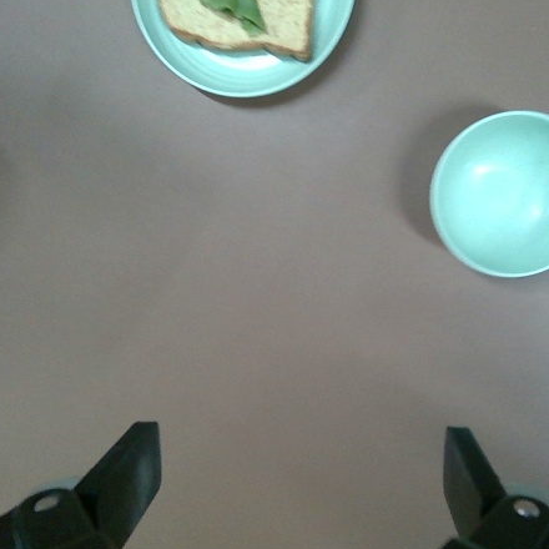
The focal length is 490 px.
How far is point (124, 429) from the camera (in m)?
0.516
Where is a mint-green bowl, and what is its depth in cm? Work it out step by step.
Position in the image: (517, 180)
Edge pixels: (516, 111), (516, 276)
Size in the image = 276 - 111 = 165 px
Real size ≈ 13.6 cm
Distance = focal length × real size / size in the image = 490 × 13.6 / 165 = 40.4 cm
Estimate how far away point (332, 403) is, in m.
0.492
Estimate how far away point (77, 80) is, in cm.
46.5
